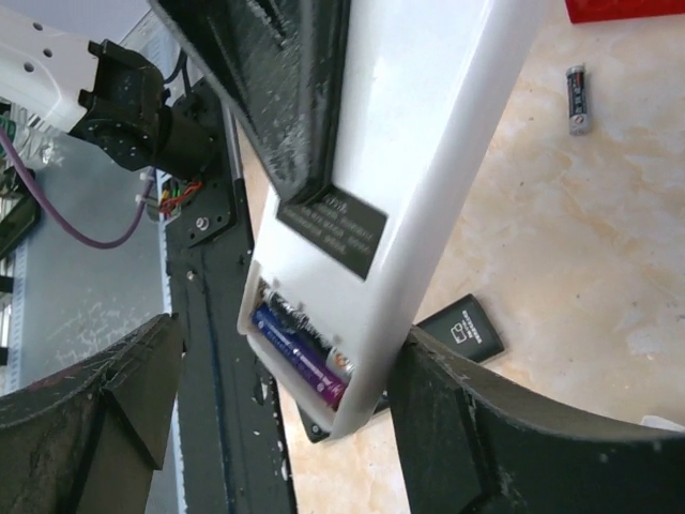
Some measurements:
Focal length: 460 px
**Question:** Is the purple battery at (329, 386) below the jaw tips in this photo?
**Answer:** yes

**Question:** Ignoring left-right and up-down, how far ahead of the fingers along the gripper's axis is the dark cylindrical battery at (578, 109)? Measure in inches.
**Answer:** 6.4

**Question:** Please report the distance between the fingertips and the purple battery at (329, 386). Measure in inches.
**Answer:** 1.3

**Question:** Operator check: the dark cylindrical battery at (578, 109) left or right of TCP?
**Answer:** right

